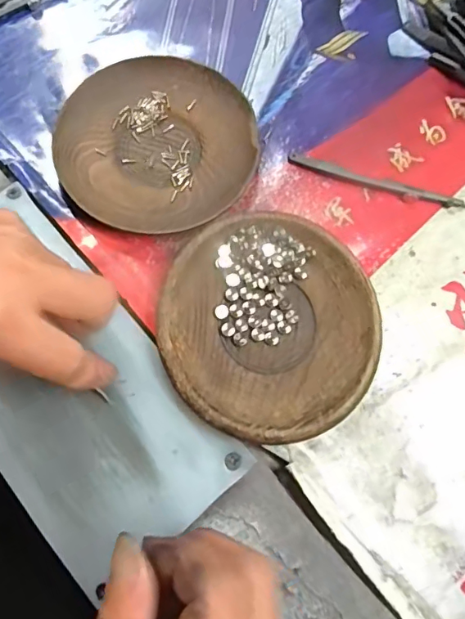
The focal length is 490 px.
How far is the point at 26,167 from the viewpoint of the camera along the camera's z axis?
278 mm

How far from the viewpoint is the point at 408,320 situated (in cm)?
27.0

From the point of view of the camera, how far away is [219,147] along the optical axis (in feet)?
0.928

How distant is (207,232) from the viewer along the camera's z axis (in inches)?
10.26

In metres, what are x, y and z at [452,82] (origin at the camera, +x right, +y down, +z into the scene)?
(0.140, -0.145, 0.304)

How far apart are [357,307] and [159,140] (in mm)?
151

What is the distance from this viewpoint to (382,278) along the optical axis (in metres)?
0.273

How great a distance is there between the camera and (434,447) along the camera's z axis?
0.843 ft

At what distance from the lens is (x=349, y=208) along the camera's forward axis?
0.935 feet

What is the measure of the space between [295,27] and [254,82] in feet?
0.177

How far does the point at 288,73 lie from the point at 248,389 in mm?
202

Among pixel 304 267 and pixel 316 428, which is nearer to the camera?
pixel 316 428

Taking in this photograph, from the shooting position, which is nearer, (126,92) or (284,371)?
(284,371)

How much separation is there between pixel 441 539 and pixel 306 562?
2.52 inches

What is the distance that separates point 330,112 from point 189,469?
0.223m

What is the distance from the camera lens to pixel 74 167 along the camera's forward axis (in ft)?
0.896

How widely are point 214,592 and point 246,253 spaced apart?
6.06 inches

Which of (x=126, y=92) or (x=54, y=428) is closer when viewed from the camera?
(x=54, y=428)

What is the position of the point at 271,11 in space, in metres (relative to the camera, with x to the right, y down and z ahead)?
(0.027, -0.203, 0.314)

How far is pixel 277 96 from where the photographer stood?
300 mm

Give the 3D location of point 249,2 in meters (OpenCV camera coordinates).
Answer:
(0.012, -0.210, 0.315)
